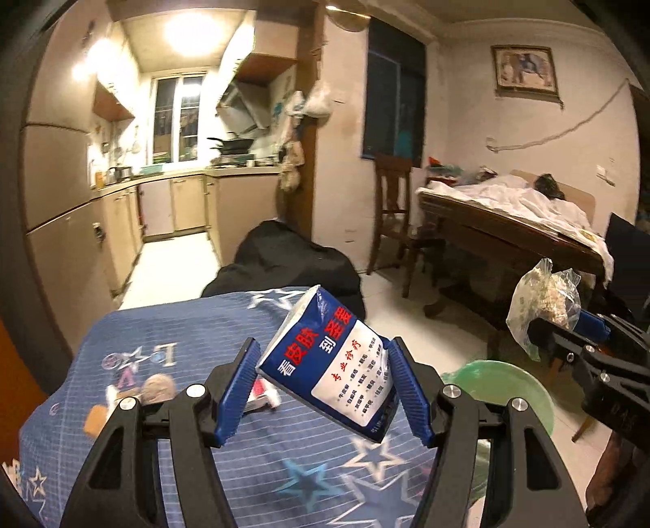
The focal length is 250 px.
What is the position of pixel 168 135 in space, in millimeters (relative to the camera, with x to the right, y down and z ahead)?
(-2093, -1905, 2479)

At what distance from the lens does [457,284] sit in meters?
1.409

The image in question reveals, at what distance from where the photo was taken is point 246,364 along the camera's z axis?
9.2 cm

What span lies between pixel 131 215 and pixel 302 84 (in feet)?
6.042

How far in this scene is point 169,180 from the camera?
7.709 ft

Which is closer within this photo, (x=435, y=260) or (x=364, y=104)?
(x=364, y=104)

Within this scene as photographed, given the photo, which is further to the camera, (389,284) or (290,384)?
(389,284)

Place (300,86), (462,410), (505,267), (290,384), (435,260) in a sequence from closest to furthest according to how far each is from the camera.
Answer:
(462,410) → (290,384) → (505,267) → (300,86) → (435,260)

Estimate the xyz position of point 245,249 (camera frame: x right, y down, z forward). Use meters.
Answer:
(-0.467, -0.166, 1.435)

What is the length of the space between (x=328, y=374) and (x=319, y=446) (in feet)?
0.736

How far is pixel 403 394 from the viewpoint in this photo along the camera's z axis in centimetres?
8.8

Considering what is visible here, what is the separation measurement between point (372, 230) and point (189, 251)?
177.0 cm

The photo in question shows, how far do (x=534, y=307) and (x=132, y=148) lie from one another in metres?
3.715

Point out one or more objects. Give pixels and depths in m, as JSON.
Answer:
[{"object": "blue packet", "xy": [331, 372], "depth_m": 0.098}, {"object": "green bin", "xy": [508, 386], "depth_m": 0.386}, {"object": "starry cloth", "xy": [171, 345], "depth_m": 0.380}]

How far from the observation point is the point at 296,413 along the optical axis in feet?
0.967

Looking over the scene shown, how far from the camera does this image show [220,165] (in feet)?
5.994

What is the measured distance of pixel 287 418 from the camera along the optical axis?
0.286m

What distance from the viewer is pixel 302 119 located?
130.5cm
